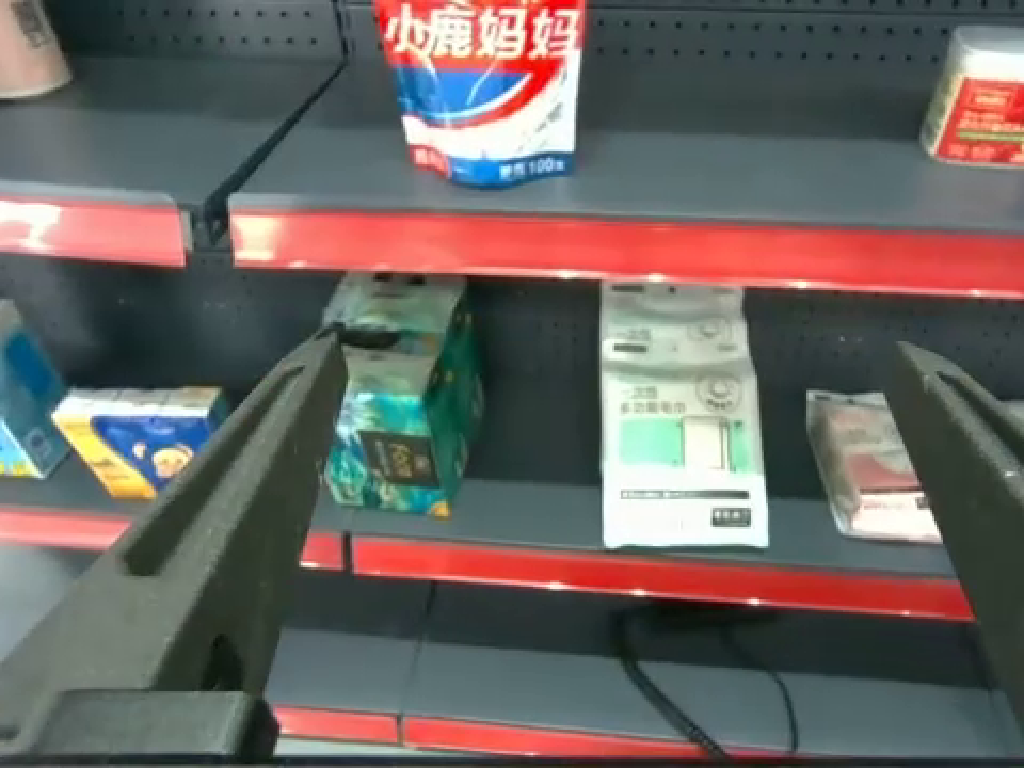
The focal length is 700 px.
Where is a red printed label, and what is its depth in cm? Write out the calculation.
Position in the image: (1001, 120)
Endpoints: (1000, 163), (1006, 82)
Size in the image = √((1006 − 1000)² + (163 − 82)²) = 81 px
Actual size ≈ 5.6 cm
Depth = focal length × actual size / size in the image = 700 × 5.6 / 81 = 48.4 cm
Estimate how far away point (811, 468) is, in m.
0.829
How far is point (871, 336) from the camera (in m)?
0.893
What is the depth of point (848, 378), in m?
0.935
